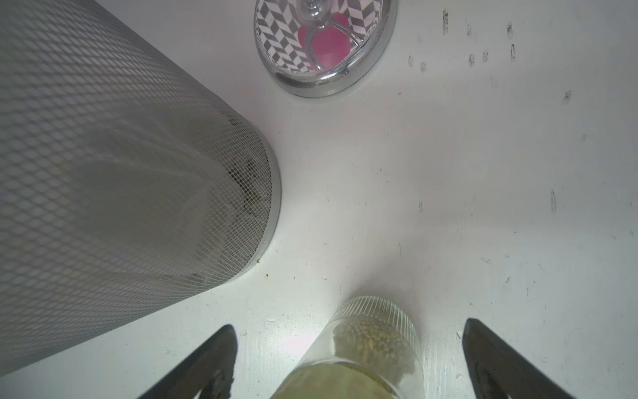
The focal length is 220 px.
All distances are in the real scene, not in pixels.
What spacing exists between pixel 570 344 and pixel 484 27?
0.784 ft

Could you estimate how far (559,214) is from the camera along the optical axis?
0.17 m

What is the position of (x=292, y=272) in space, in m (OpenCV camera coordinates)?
(-0.034, 0.063, 0.222)

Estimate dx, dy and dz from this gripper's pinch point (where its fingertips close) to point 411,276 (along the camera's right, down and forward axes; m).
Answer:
(0.072, 0.007, 0.096)

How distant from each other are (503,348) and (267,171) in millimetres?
197

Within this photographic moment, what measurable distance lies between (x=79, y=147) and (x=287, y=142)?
15.9cm

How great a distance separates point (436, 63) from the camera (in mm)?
198

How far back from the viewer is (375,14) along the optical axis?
20.8 centimetres

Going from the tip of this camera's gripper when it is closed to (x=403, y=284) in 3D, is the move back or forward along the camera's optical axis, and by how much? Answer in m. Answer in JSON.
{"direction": "forward", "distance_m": 0.097}

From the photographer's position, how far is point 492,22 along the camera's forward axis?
187mm

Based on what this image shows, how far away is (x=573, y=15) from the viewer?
0.17 m

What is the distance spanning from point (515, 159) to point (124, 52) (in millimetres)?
264

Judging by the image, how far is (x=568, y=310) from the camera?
161 millimetres

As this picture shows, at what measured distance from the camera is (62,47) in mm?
92

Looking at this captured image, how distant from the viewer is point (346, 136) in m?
0.22

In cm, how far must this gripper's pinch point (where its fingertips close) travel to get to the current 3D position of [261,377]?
18.1

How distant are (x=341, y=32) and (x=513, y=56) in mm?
149

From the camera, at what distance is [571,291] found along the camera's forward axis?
161 millimetres

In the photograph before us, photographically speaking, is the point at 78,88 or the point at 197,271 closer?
the point at 78,88

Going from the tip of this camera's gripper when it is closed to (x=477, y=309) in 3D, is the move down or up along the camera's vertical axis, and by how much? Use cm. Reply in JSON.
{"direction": "down", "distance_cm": 2.7}

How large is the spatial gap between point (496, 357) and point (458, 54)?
0.709ft

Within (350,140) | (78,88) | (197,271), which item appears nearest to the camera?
(78,88)

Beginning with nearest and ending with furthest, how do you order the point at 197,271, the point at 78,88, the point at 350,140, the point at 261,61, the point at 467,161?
1. the point at 78,88
2. the point at 197,271
3. the point at 467,161
4. the point at 350,140
5. the point at 261,61

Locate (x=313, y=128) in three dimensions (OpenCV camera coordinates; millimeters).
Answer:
(-13, -72, 227)

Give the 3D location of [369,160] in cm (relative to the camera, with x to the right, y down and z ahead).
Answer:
(4.1, -3.8, 20.8)

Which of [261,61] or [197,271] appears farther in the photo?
[261,61]

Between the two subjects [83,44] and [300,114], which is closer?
[83,44]
